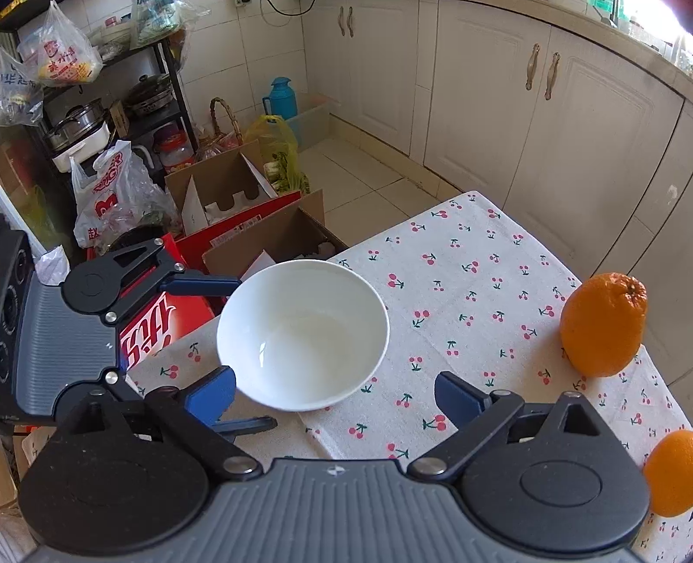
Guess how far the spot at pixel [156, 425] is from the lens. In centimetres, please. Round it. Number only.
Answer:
8
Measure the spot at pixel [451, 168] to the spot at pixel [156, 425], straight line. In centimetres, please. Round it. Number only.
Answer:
120
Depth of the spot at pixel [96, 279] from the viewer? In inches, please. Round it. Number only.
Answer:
7
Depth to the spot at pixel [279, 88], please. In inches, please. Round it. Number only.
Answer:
49
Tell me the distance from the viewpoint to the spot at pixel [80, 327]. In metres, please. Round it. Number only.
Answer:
0.14
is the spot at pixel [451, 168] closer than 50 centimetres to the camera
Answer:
No.
